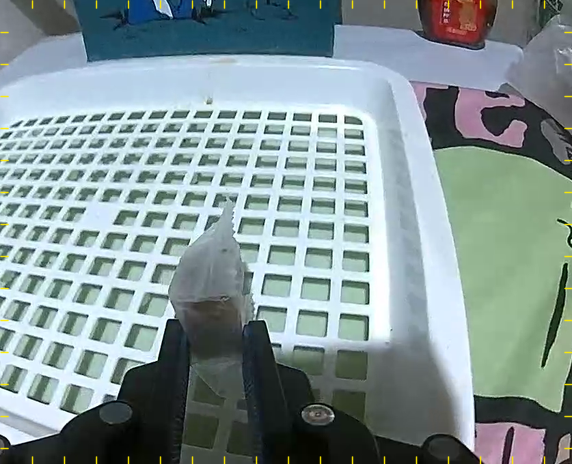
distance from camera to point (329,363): 14.4 cm
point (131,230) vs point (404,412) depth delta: 6.6 cm
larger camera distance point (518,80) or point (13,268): point (518,80)
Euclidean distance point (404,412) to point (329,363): 3.3 cm
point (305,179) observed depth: 21.3 cm
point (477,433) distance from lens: 13.2 cm
